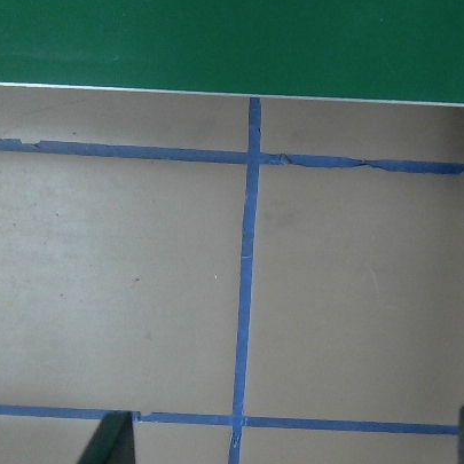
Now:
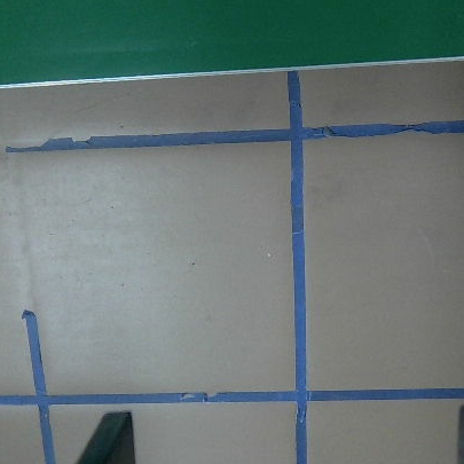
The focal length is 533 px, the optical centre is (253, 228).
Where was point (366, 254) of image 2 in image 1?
[312, 284]
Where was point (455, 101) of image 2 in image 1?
[412, 141]
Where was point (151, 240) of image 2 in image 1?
[96, 252]
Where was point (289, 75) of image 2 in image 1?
[251, 100]
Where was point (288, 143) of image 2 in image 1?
[243, 167]
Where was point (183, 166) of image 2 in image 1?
[135, 180]
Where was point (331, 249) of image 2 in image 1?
[279, 276]
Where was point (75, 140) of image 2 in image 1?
[23, 142]
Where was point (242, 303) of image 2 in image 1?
[184, 323]
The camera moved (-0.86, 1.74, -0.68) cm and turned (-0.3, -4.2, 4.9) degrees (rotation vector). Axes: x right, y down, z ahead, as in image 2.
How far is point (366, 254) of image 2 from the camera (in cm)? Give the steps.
In image 1: (312, 284)
Lens distortion: small
With the camera's turn undone = (312, 284) rotated by (0.3, 4.2, -4.9) degrees = (356, 275)
Shift in y = 275 - 254 = 21 px
Pixels from centre = 275 - 228 = 47 px
Depth = (focal length × move down - pixels from centre × move ahead) / shift = (533 × 1.74 - 47 × (-0.68)) / 21 = (927.42 - (-31.96)) / 21 = 959.38 / 21 = 45.7 cm
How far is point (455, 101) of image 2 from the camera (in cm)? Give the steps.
In image 1: (412, 141)
Lens distortion: small
With the camera's turn undone = (412, 141) rotated by (0.3, 4.2, -4.9) degrees = (447, 121)
Shift in y = 121 - 101 = 20 px
Pixels from centre = 121 - 228 = -107 px
Depth = (focal length × move down - pixels from centre × move ahead) / shift = (533 × 1.74 - (-107) × (-0.68)) / 20 = (927.42 - 72.76) / 20 = 854.66 / 20 = 42.7 cm
